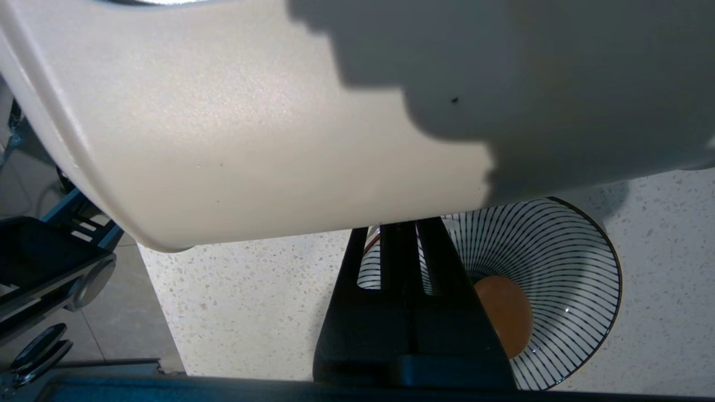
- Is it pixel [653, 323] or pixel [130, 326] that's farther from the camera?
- pixel [130, 326]
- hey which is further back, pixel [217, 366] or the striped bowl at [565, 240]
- pixel [217, 366]
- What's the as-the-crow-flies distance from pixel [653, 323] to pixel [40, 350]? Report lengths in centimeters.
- around 58.3 cm
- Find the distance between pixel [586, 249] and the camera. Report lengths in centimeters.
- around 23.2 cm
